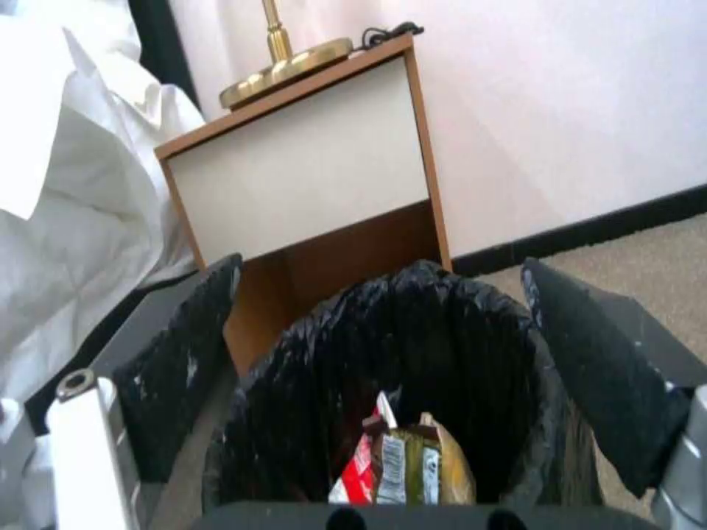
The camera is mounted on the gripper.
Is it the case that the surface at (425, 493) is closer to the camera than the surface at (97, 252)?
yep
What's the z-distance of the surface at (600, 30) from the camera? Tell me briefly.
Roughly 67.6 centimeters from the viewpoint.
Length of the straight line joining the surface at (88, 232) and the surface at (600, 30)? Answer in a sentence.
The distance is about 86.9 centimeters.
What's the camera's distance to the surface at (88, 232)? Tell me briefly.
Close to 39.2 centimeters.
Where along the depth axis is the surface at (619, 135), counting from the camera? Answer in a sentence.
I'd estimate 72.7 centimeters.
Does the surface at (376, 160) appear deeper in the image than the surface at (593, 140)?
nope
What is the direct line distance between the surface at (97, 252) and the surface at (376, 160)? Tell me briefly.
About 34.5 centimeters, straight-line.
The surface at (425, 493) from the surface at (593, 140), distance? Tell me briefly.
Approximately 71.2 centimeters.
